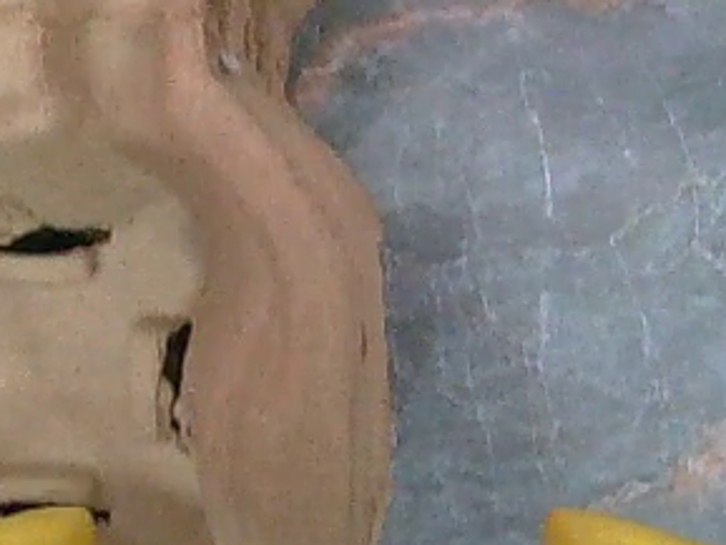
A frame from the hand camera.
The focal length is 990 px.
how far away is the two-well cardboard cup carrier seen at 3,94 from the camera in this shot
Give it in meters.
0.113 m
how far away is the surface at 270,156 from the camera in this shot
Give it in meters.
0.113 m
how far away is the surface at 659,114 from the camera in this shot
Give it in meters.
0.204 m
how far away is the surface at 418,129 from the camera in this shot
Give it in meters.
0.207 m
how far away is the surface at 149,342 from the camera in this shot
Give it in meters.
0.157 m
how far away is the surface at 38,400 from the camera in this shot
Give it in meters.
0.161 m
